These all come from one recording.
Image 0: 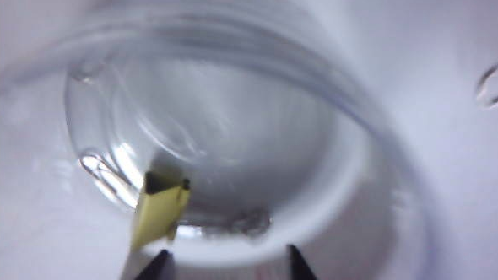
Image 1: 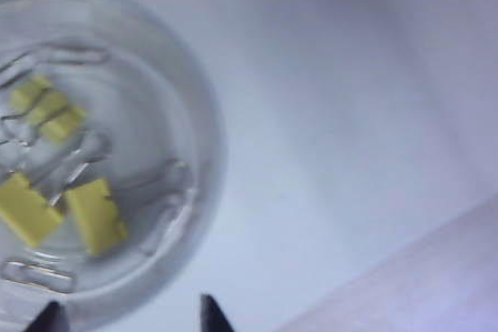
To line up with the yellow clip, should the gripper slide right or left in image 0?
left
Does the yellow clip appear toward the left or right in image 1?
left
